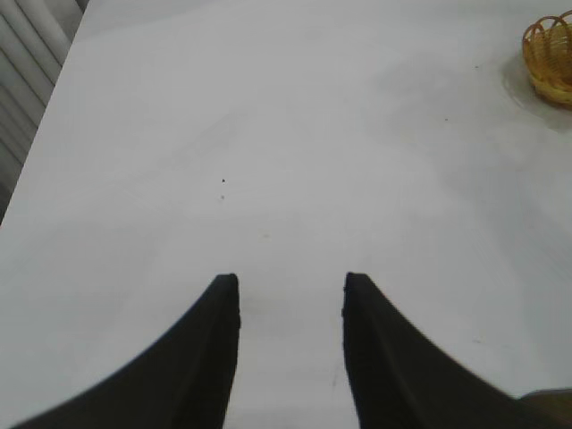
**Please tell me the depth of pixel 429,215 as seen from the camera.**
388 mm

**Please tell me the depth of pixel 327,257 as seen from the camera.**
370 mm

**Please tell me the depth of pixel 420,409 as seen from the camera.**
65 mm

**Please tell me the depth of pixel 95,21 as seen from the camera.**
591 mm

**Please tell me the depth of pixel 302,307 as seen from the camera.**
347 mm

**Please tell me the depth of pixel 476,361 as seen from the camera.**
317 mm

